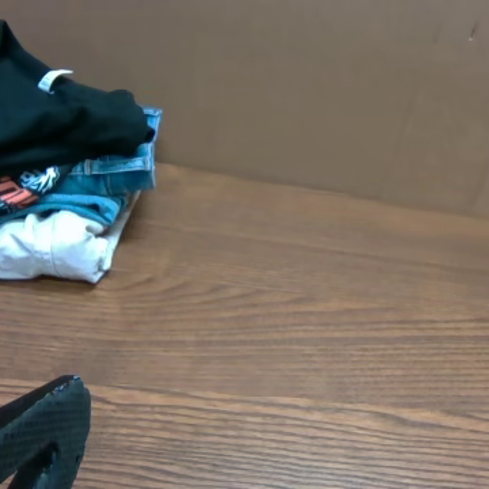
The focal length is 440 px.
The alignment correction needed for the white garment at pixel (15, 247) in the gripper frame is 0.208 m left and 0.070 m down.
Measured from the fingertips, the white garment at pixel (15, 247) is 0.308 m away.
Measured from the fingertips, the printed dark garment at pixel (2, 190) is 0.328 m away.
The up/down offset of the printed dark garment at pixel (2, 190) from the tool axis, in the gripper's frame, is 0.035 m down.
